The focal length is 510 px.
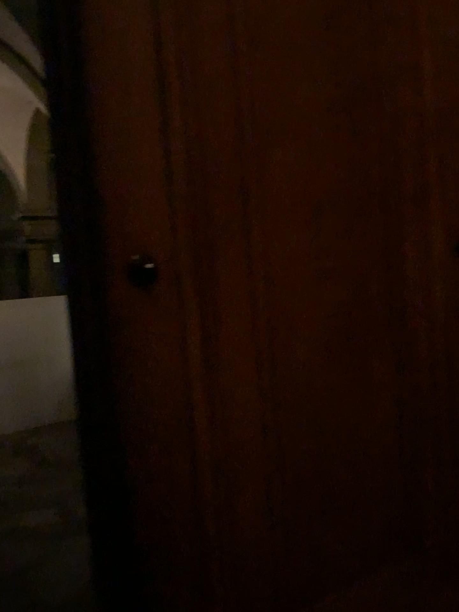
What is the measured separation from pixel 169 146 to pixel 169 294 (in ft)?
0.96

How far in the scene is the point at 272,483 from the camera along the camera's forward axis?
1.14 meters

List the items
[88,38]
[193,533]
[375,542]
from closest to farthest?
1. [88,38]
2. [193,533]
3. [375,542]

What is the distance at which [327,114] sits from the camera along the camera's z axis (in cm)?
126

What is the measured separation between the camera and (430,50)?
1.45 metres

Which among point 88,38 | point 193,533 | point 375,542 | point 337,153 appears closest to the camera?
point 88,38

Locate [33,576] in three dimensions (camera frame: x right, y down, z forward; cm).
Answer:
(-148, 210, 386)

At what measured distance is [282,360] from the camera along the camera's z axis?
47.0 inches

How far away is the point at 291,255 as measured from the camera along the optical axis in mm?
1192

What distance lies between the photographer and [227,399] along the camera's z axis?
1.07 m

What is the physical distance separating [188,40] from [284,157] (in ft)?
1.09

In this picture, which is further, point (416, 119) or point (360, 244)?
point (416, 119)

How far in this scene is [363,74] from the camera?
134cm

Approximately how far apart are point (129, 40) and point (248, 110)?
0.30 m

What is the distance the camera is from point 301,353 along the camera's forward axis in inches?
48.0

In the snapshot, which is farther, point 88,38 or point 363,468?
point 363,468

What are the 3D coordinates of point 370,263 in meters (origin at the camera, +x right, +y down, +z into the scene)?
(0.38, -0.10, 1.35)

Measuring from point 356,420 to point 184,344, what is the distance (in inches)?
22.5

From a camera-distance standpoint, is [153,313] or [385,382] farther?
[385,382]

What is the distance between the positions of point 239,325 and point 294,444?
1.14 ft

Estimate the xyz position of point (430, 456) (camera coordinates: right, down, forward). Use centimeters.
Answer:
(58, 45, 145)

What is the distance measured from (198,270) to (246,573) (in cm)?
69

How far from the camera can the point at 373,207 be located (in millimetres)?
1362
